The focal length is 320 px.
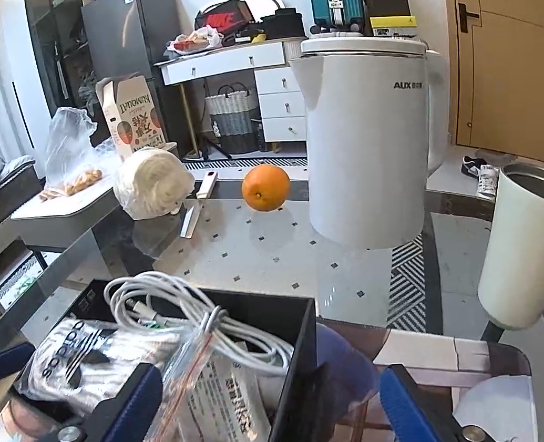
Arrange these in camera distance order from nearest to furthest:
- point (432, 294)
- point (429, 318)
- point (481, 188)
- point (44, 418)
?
point (44, 418), point (429, 318), point (432, 294), point (481, 188)

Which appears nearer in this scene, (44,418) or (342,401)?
(44,418)

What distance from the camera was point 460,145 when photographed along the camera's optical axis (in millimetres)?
2029

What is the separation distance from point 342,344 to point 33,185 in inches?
79.31

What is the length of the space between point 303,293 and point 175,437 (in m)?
0.184

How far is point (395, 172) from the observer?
30.5 cm

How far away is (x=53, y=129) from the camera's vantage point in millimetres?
945

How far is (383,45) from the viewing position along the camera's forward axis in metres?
0.244

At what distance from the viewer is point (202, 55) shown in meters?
1.811

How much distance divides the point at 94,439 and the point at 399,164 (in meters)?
0.318

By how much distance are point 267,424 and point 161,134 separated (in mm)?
1271

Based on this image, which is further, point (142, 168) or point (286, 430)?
point (142, 168)

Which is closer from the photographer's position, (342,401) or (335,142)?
(342,401)

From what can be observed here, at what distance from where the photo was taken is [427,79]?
0.908 ft

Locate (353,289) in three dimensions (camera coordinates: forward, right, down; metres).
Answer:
(0.289, 0.076, 0.062)

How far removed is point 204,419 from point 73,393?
0.246ft

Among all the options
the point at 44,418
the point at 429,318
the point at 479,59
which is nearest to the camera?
the point at 44,418

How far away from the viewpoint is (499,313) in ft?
0.703

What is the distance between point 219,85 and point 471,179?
1.846 metres

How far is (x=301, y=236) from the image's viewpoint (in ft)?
1.248

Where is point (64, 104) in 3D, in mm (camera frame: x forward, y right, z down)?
(2309, -1802, -1136)

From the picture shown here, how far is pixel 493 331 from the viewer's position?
215mm

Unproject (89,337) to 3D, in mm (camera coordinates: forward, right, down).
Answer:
(157, -108, 63)
